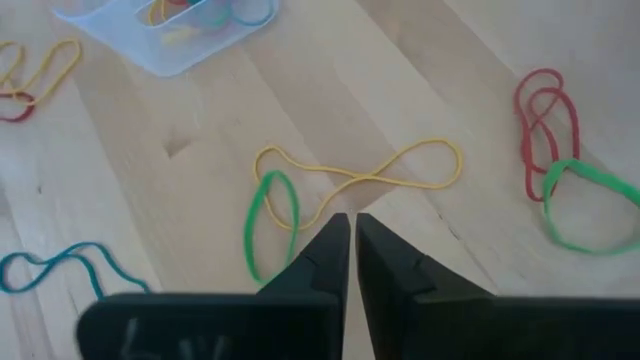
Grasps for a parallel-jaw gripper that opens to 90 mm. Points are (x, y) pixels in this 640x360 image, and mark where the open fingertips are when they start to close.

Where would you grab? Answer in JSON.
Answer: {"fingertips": [[527, 158], [578, 197]]}

